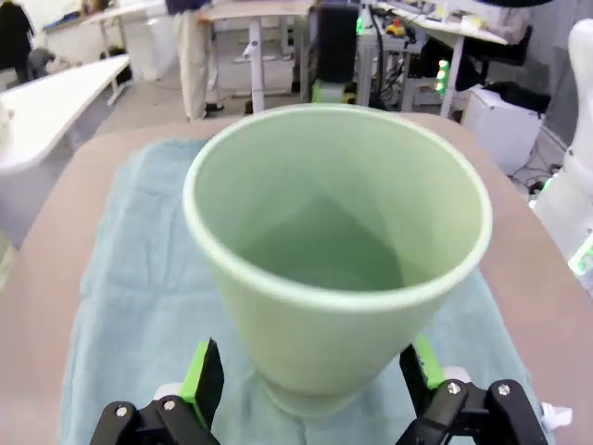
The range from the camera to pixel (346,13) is 206 millimetres.
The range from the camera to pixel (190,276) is 257 millimetres.
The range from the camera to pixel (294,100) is 2509 millimetres.
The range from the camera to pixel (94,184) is 359 millimetres.
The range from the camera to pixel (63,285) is 254 millimetres.
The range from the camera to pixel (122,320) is 216 millimetres.
